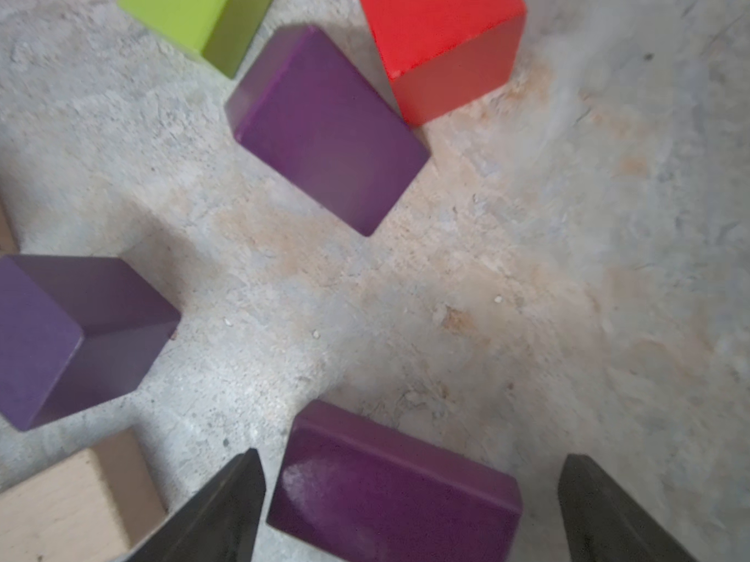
Would sliding the purple cube seen at [65, 328] a little leftward in the image bring it nearer to the purple brick seen at [311, 118]? No.
Which side of the purple brick seen at [311, 118] is the inner side, facing the purple cube seen at [65, 328], in the image, left or right? Left.
Trimming the image from the bottom edge upward, which of the purple brick seen at [311, 118] or the purple cube seen at [65, 328] stays visible longer? The purple brick.
